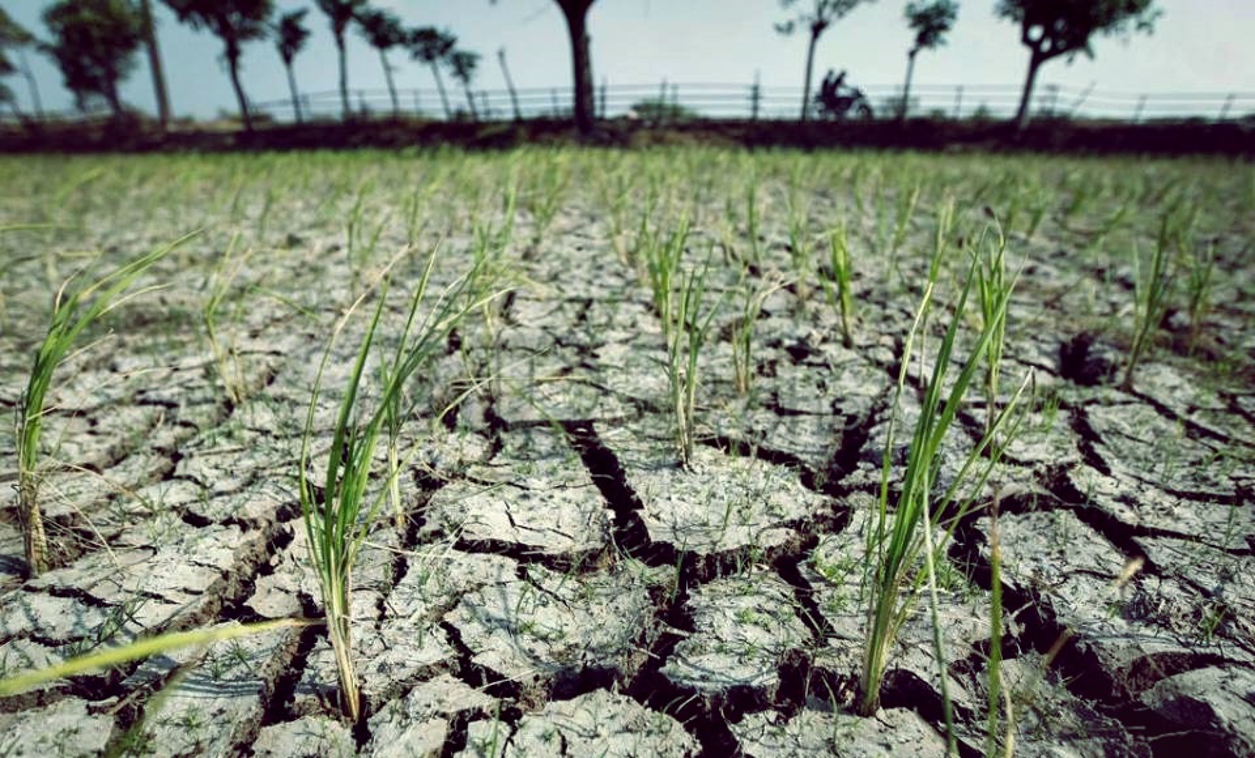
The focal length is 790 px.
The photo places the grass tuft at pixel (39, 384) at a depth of 0.648 m.
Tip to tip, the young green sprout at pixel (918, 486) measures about 0.357 m.
